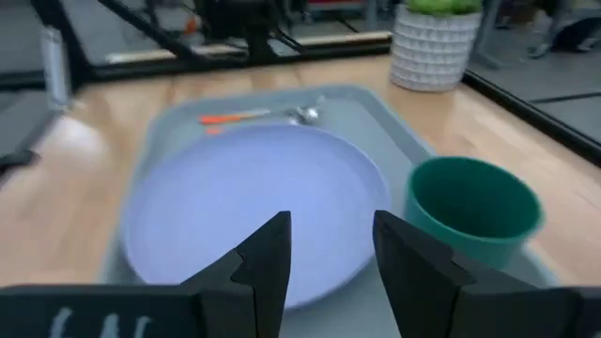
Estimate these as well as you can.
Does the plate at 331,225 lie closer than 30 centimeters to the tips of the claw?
Yes
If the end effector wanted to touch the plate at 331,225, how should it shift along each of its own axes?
Right: 1.8 centimeters, down: 9.9 centimeters, forward: 16.7 centimeters
